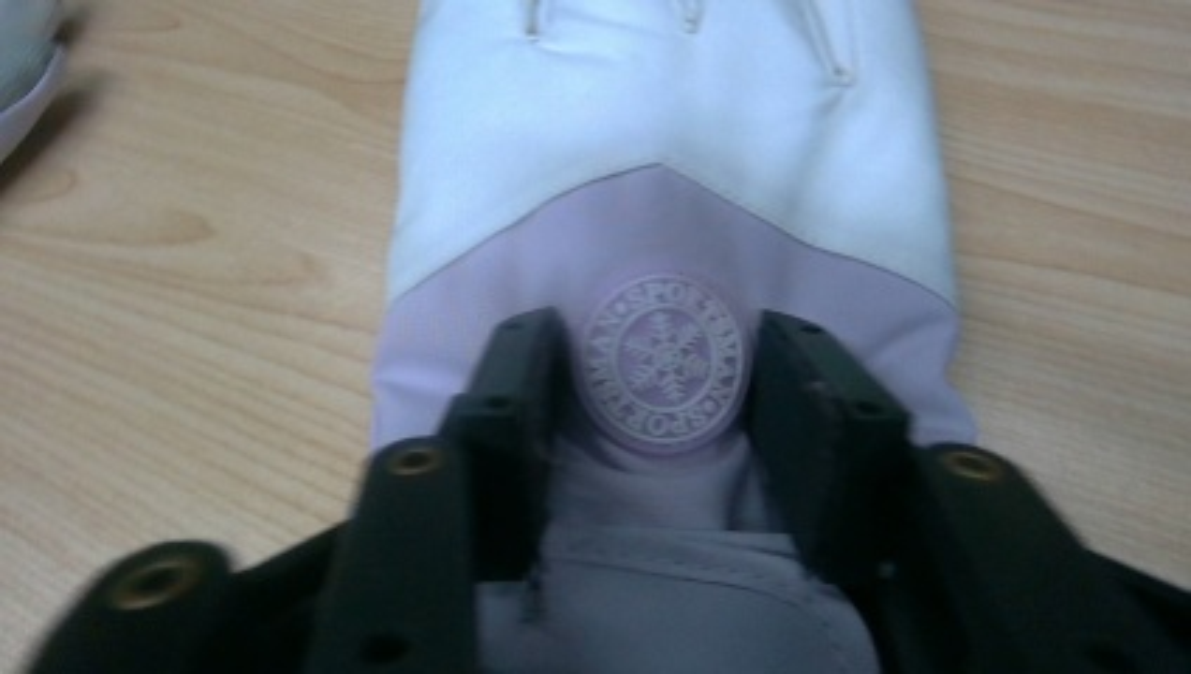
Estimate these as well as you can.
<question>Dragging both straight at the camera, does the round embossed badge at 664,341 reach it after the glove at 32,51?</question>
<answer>No.</answer>
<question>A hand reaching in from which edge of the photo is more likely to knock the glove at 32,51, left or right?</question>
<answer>Left.</answer>
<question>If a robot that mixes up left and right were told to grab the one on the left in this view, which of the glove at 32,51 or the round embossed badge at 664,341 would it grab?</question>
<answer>The round embossed badge.</answer>
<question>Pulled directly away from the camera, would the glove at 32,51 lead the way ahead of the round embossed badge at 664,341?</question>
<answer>Yes.</answer>
